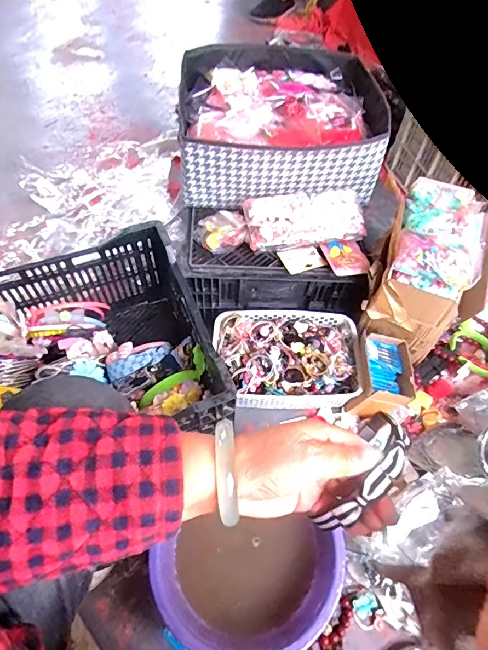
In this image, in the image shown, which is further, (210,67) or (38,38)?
(38,38)

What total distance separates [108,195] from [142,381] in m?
0.599

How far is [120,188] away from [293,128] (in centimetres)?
50.0

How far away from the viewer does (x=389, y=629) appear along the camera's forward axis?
64.2 cm

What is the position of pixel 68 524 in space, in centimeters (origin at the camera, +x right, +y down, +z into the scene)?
(-11.1, 12.6, 25.5)

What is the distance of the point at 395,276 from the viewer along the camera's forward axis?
0.732 meters

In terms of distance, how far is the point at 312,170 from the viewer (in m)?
0.781

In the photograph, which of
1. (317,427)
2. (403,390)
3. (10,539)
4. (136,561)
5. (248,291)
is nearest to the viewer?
(10,539)

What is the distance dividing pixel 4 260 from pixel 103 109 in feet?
2.252

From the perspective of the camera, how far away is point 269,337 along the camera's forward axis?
815mm

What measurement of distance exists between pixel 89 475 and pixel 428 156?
1191mm

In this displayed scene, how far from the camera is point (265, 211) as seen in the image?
2.567ft

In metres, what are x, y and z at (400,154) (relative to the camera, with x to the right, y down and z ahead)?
(0.474, -0.515, 1.223)

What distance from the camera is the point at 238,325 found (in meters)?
0.842

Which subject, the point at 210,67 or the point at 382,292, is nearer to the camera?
the point at 382,292

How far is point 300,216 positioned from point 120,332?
1.532 ft

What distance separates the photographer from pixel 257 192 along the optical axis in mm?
832

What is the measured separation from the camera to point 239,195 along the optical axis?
0.839 meters

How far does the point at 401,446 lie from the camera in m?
0.311

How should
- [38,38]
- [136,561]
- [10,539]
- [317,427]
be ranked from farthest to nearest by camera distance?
[38,38] > [136,561] > [317,427] > [10,539]

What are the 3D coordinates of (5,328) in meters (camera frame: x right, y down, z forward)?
(-0.451, 0.008, 0.774)

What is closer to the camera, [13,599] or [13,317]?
[13,599]

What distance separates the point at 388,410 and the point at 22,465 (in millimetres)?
712
